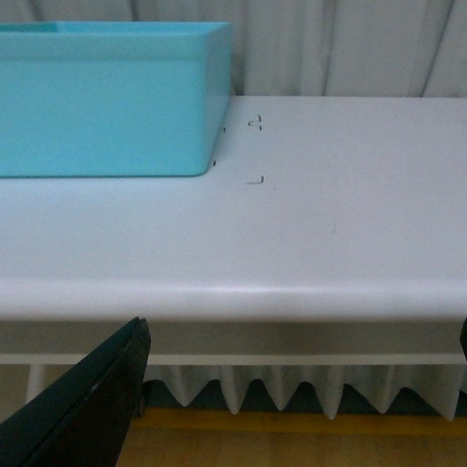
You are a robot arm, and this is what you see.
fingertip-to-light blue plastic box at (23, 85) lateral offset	Left by 8 in
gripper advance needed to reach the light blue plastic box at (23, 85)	9 in
